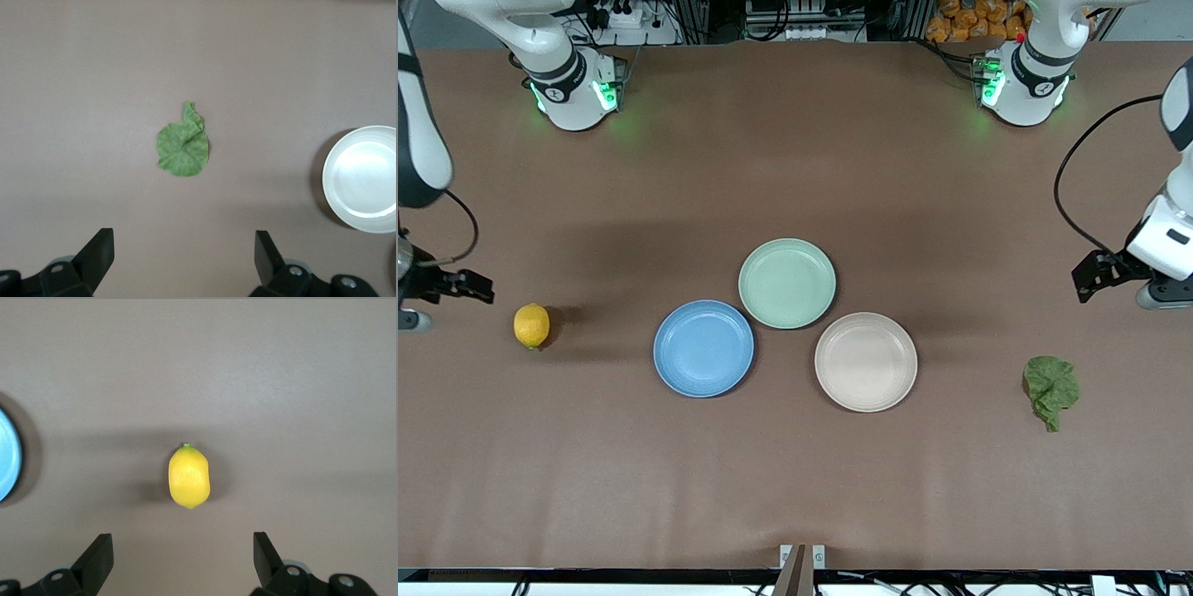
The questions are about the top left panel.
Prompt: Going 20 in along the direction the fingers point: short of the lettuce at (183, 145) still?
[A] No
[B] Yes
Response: A

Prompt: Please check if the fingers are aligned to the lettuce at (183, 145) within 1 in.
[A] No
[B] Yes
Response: A

